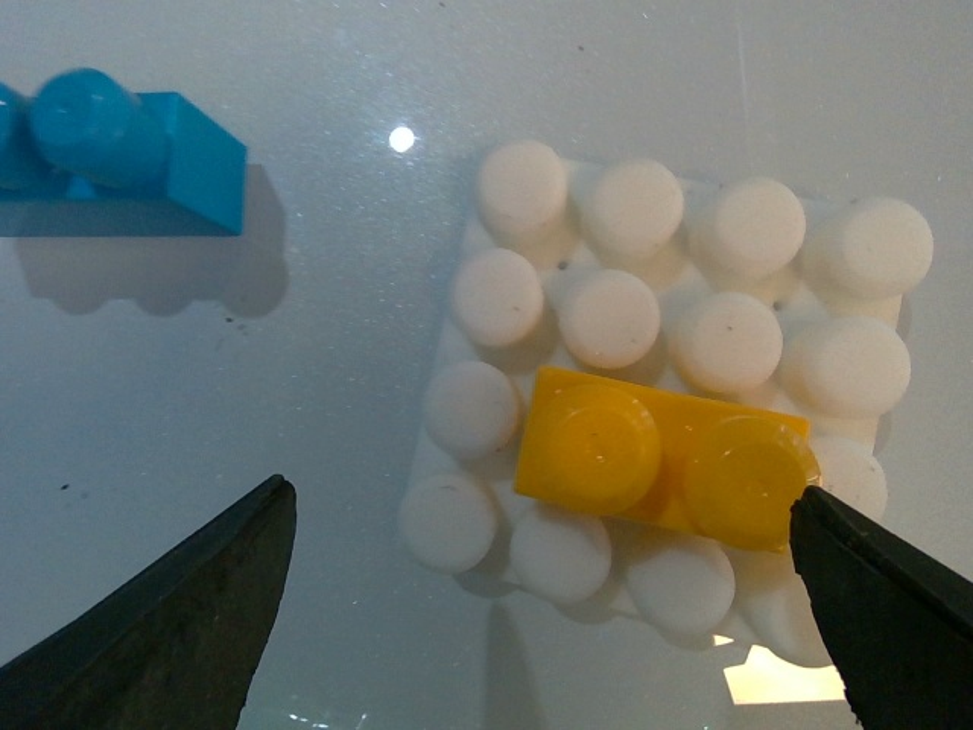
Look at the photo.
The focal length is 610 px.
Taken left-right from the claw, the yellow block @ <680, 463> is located 3.4 centimetres right.
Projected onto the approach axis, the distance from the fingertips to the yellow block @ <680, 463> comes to 2.7 centimetres.
